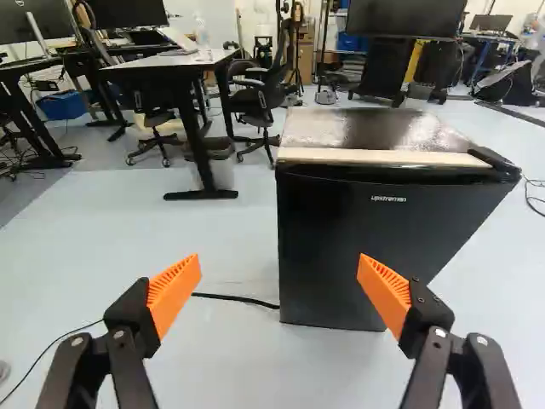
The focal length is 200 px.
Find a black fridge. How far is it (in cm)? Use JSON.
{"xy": [328, 229], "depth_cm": 49.3}
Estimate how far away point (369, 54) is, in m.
3.231
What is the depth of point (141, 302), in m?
0.119
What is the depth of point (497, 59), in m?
4.430
